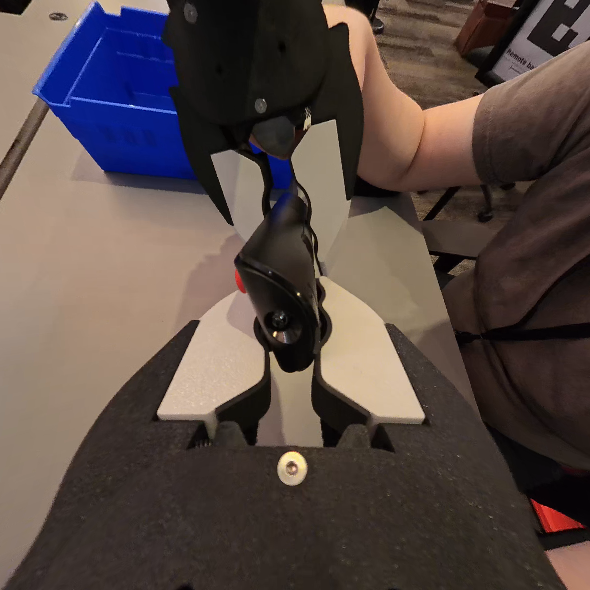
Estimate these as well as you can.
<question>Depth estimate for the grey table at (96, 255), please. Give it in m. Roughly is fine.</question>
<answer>In camera coordinates, the grey table at (96, 255) has a depth of 0.30 m.</answer>
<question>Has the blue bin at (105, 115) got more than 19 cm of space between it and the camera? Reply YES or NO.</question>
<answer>YES</answer>
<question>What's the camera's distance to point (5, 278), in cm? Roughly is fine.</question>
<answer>Point (5, 278) is at a depth of 27 cm.</answer>
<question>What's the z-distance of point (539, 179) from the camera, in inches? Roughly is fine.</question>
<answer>Relative to the camera, point (539, 179) sits at a depth of 11 in.</answer>
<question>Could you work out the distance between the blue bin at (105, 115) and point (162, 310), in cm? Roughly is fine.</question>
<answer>The distance of the blue bin at (105, 115) from point (162, 310) is about 22 cm.</answer>
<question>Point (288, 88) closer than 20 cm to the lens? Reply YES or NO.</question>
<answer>YES</answer>
